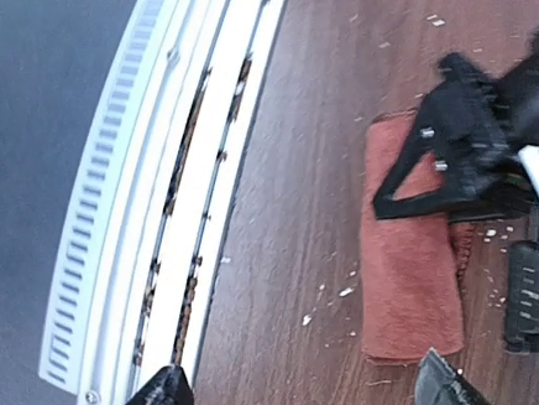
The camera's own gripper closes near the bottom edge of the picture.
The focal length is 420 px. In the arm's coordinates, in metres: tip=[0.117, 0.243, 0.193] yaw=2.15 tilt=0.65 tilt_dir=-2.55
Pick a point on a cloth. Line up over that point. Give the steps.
Cloth: pixel (413, 258)
Where the gripper would land: (307, 310)
Error right in the picture ~ 0.064 m
Error up in the picture ~ 0.032 m
Picture right, in the arm's axes = (cos(yaw), sin(yaw)) = (cos(2.15), sin(2.15)) = (-0.547, 0.837)
Picture up, in the arm's axes = (-sin(yaw), cos(yaw)) = (-0.837, -0.547)
Move = error right * picture right + error up * picture up = 0.064 * (-0.547, 0.837) + 0.032 * (-0.837, -0.547) = (-0.062, 0.036) m
New position = tip + move = (0.117, 0.243) + (-0.062, 0.036) = (0.055, 0.279) m
Length of the move = sqrt((-0.062)**2 + 0.036**2) = 0.072 m
Lined up before the move (within 0.02 m)? 0.072 >= 0.02, so no
